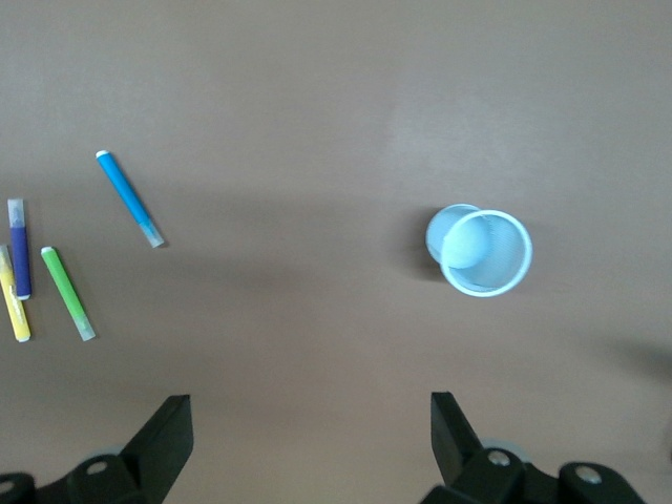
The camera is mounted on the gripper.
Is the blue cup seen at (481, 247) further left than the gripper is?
nope
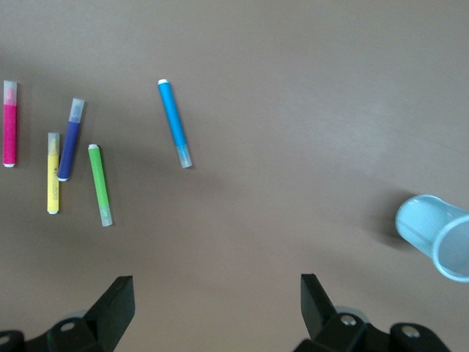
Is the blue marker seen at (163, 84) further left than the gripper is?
yep
